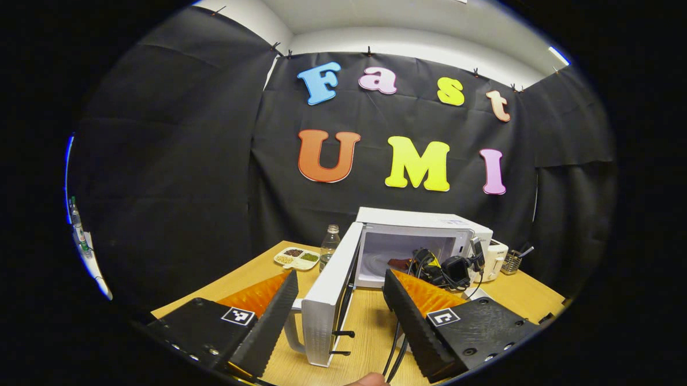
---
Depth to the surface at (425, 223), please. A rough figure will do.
Roughly 0.47 metres from the viewpoint.

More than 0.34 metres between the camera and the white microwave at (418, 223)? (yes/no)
Yes.

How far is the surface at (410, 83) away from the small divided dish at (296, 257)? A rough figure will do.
1.14 metres or so.

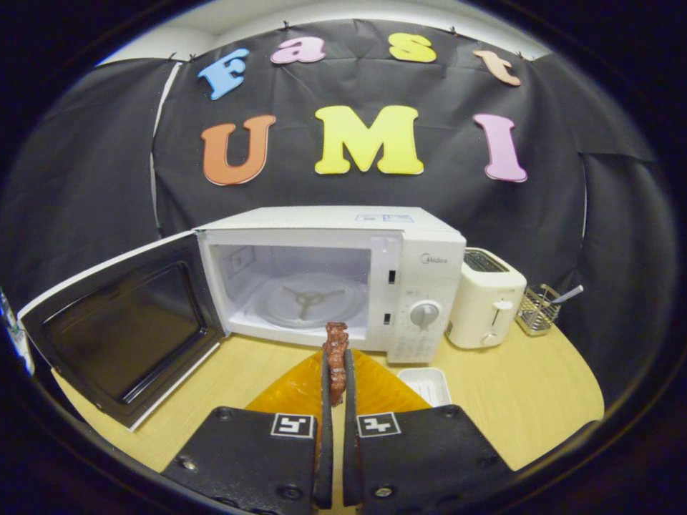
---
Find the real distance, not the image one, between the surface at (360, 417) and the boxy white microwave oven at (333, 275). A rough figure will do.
~0.57 metres

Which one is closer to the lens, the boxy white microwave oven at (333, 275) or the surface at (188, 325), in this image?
Pretty sure it's the surface at (188, 325).

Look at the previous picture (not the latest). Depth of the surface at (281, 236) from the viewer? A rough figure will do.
Close to 0.90 metres.

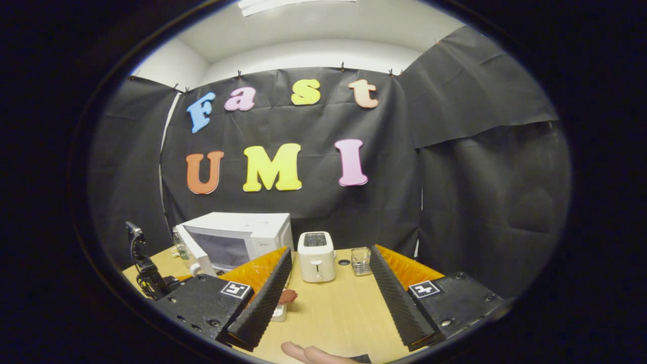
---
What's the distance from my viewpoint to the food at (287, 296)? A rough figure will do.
Its depth is about 0.33 metres.

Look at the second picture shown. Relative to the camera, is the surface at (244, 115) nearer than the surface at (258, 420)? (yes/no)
No.

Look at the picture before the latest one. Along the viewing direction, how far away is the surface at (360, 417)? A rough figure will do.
0.06 metres or so.

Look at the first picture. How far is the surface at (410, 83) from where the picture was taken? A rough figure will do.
The surface at (410, 83) sits about 0.83 metres away.

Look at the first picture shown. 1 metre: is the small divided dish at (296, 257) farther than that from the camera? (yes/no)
No.

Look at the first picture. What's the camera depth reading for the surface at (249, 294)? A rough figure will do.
Looks like 0.09 metres.

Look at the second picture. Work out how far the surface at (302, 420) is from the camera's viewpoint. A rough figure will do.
It's roughly 0.06 metres from the lens.

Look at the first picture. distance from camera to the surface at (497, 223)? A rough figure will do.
It's roughly 0.75 metres from the lens.

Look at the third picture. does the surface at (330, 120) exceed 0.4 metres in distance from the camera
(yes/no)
Yes.

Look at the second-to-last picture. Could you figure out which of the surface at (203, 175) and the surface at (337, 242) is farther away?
The surface at (203, 175).

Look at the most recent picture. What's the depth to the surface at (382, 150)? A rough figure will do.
The camera is 0.93 metres from the surface at (382, 150).

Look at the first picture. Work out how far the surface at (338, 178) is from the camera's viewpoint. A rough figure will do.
0.86 metres or so.

